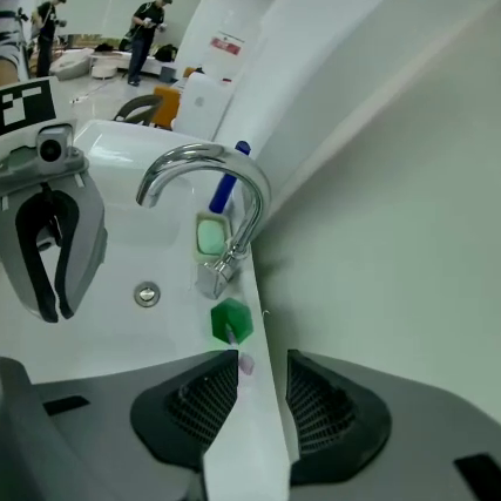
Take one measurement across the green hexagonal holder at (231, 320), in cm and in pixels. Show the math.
True span ≈ 5.9 cm
Edges: (211, 323), (251, 320)
Span in the image = sqrt((251 - 211)^2 + (323 - 320)^2) = 40 px
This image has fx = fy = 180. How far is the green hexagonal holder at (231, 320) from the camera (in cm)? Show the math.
Depth = focal length * true span / span in the image = 180 * 5.9 / 40 = 26.6 cm
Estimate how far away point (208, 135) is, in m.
1.102
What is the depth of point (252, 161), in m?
0.150
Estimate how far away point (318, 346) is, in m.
0.356
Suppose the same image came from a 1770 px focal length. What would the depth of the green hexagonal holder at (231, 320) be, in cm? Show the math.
Depth = focal length * true span / span in the image = 1770 * 5.9 / 40 = 261.1 cm
